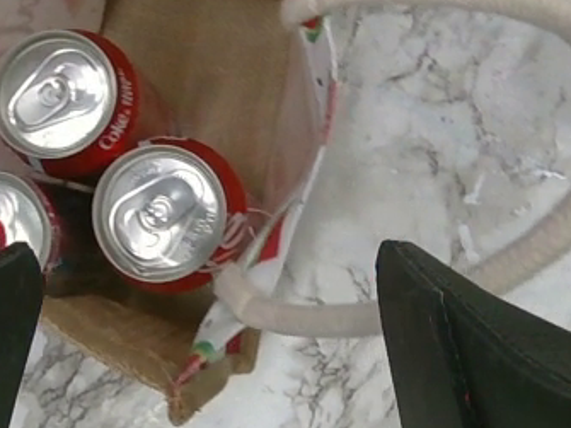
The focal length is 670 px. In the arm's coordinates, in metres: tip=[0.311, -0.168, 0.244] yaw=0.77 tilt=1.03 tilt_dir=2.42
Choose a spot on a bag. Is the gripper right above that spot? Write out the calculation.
Bag: pixel (227, 84)
Spot straight below the gripper: (252, 264)
Error right in the picture ~ -0.027 m
Error up in the picture ~ 0.106 m
Picture right, in the arm's axes = (cos(yaw), sin(yaw)) = (cos(0.77), sin(0.77)) = (0.718, 0.696)
Picture up, in the arm's axes = (-sin(yaw), cos(yaw)) = (-0.696, 0.718)
Move = error right * picture right + error up * picture up = -0.027 * (0.718, 0.696) + 0.106 * (-0.696, 0.718) = (-0.093, 0.057) m
Goal = tip + move = (0.311, -0.168) + (-0.093, 0.057) = (0.218, -0.111) m
Length of the move = sqrt((-0.093)**2 + 0.057**2) = 0.109 m
Lined up (within 0.02 m)? 0.109 >= 0.02, so no
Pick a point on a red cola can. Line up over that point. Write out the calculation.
Red cola can: pixel (72, 104)
Spot straight below the gripper: (252, 264)
Error right in the picture ~ -0.075 m
Error up in the picture ~ 0.067 m
Picture right, in the arm's axes = (cos(yaw), sin(yaw)) = (cos(0.77), sin(0.77)) = (0.718, 0.696)
Picture up, in the arm's axes = (-sin(yaw), cos(yaw)) = (-0.696, 0.718)
Move = error right * picture right + error up * picture up = -0.075 * (0.718, 0.696) + 0.067 * (-0.696, 0.718) = (-0.100, -0.004) m
Goal = tip + move = (0.311, -0.168) + (-0.100, -0.004) = (0.211, -0.172) m
Length of the move = sqrt((-0.100)**2 + (-0.004)**2) = 0.100 m
Lined up to begin with (within 0.02 m)? 0.100 >= 0.02, so no
